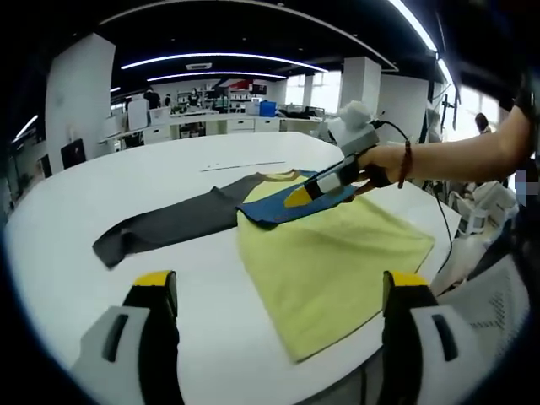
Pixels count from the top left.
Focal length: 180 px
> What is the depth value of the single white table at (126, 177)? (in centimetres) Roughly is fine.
44 cm
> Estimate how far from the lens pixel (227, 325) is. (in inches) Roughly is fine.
6 in
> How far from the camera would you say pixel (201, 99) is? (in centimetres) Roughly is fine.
499 cm
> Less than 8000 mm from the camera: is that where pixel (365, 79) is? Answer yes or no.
Yes
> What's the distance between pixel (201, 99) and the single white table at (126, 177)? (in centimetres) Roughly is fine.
598 cm
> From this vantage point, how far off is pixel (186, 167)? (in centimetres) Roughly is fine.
53 cm
